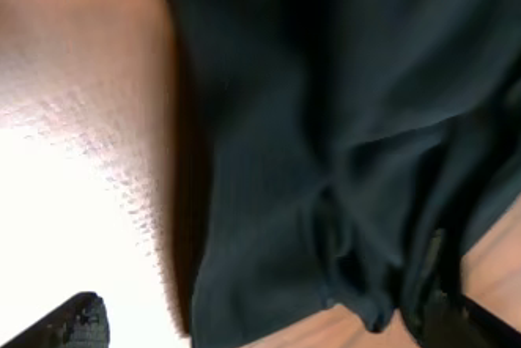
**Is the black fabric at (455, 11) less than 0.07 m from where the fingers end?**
nope

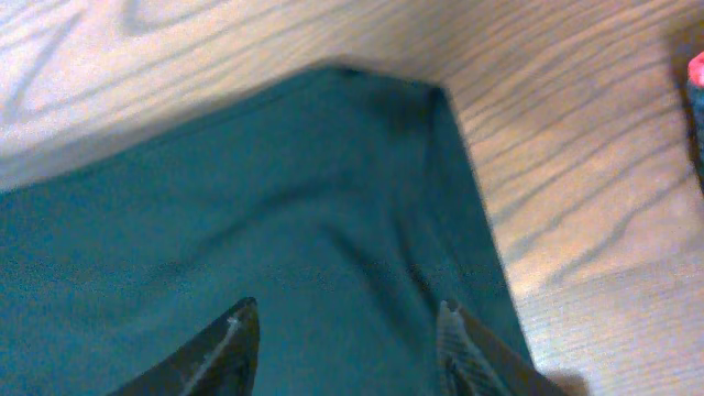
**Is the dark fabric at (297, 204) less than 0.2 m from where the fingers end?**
yep

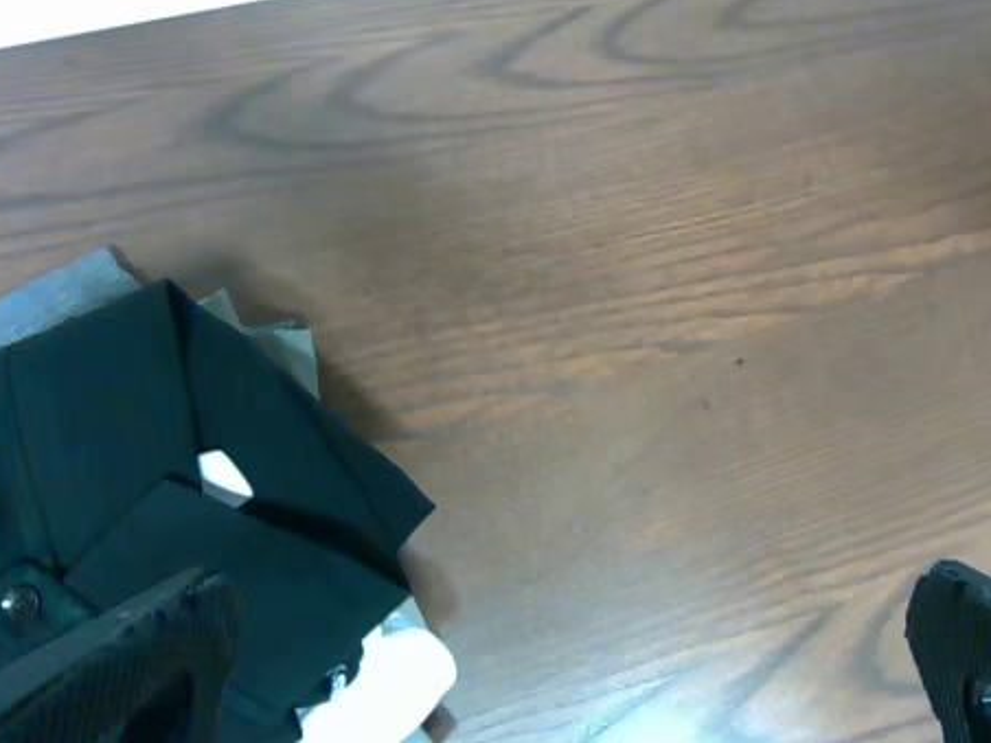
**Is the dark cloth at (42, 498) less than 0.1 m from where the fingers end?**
nope

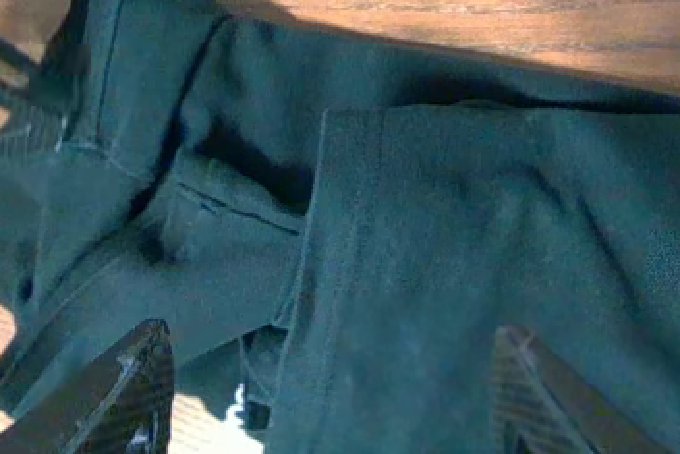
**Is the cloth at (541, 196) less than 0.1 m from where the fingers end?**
nope

